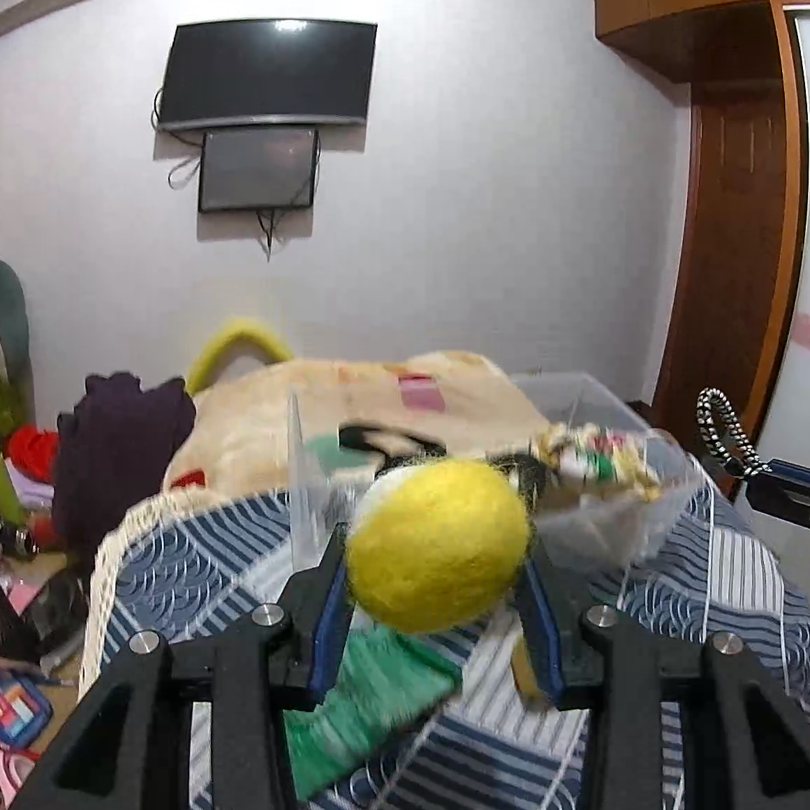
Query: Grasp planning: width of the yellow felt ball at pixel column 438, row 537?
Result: Somewhere near 0.046 metres.
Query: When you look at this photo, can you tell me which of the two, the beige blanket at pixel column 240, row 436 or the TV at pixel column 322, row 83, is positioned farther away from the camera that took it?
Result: It's the TV.
